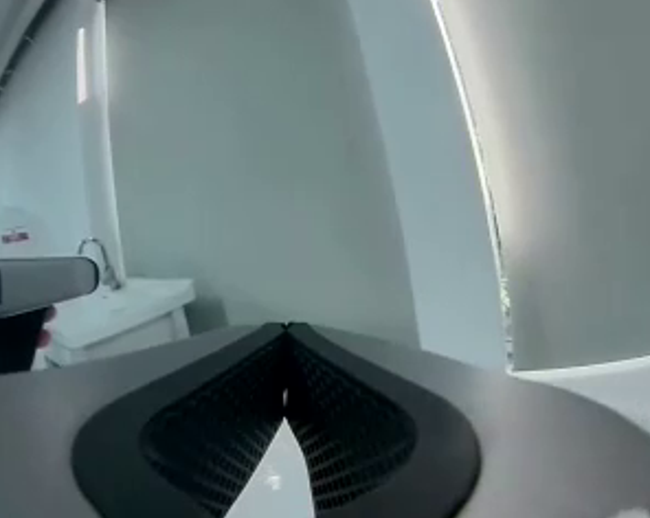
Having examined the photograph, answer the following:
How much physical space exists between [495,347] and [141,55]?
1738 millimetres

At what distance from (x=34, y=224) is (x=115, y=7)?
1.658 m

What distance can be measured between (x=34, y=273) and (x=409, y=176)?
0.719 metres

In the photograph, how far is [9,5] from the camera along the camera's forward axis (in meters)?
1.231

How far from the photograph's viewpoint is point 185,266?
4.441ft

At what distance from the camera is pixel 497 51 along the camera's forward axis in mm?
687

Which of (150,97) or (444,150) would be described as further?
(150,97)

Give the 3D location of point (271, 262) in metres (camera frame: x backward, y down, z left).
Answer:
(-1.135, 0.014, 0.183)

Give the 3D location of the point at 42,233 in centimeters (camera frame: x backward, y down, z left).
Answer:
(-184.2, -6.3, 195.8)

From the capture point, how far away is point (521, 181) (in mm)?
770

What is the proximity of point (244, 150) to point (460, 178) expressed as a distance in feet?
2.339

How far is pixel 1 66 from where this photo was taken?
1744 mm

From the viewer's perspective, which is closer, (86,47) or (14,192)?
(86,47)

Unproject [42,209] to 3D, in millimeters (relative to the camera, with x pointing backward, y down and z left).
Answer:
(-1775, -229, 1921)

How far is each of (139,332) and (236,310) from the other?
389 mm

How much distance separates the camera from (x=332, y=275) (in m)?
1.043

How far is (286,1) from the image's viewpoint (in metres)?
0.837

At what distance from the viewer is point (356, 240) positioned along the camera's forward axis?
0.975 metres

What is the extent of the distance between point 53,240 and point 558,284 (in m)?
2.519

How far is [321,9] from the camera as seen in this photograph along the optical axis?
0.803m

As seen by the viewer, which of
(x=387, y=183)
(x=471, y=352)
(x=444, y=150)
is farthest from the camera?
(x=387, y=183)

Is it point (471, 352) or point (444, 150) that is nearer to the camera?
point (444, 150)

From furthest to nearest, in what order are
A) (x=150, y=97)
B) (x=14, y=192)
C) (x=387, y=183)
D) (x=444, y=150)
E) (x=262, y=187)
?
(x=14, y=192) → (x=150, y=97) → (x=262, y=187) → (x=387, y=183) → (x=444, y=150)
